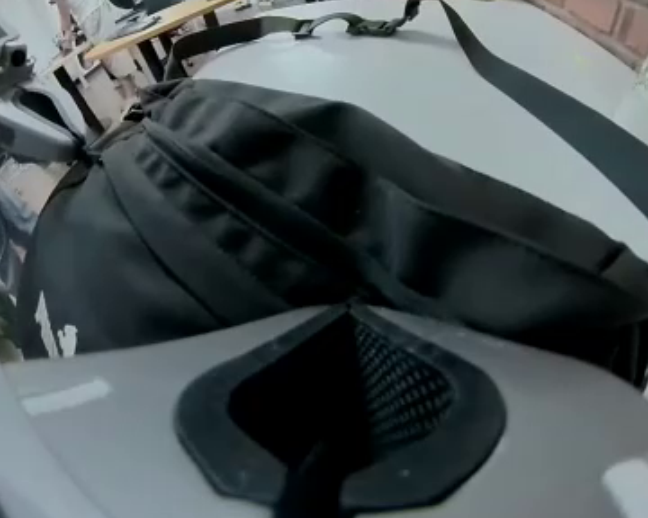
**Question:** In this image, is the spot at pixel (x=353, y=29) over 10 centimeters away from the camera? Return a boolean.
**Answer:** True

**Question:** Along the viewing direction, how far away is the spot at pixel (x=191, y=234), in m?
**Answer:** 0.109 meters from the camera.

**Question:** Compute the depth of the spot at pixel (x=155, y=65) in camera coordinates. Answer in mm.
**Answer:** I'd say 1078 millimeters.

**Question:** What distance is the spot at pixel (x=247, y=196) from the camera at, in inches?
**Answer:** Looks like 4.3 inches.

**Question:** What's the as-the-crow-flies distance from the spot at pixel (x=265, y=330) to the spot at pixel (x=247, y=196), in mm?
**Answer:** Approximately 52 millimeters.

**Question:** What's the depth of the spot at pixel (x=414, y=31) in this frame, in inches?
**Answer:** Close to 10.3 inches.

